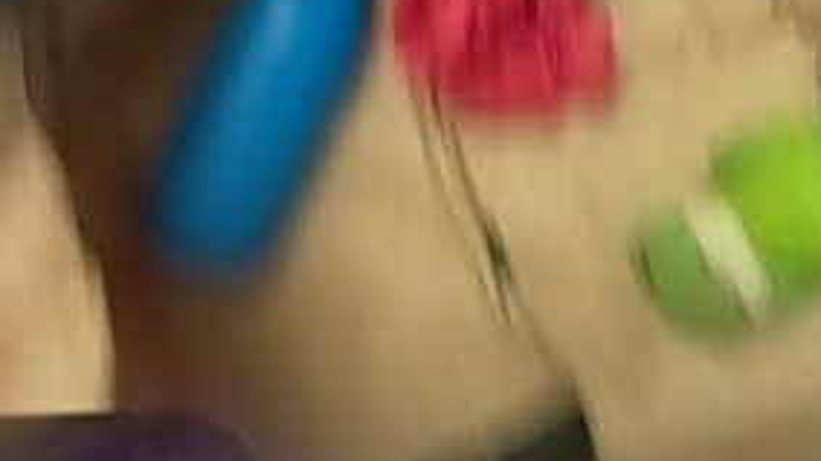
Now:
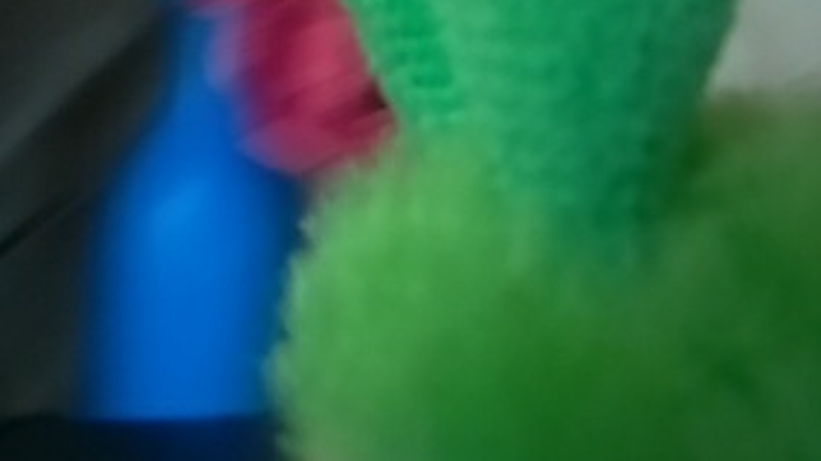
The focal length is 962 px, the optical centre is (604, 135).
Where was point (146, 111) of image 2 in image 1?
out of view
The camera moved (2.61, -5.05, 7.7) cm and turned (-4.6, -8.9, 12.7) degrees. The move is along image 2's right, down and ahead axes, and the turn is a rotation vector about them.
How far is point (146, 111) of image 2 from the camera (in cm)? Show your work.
In image 1: out of view, so can't triangulate
Depth by eye ≈ 18.9 cm
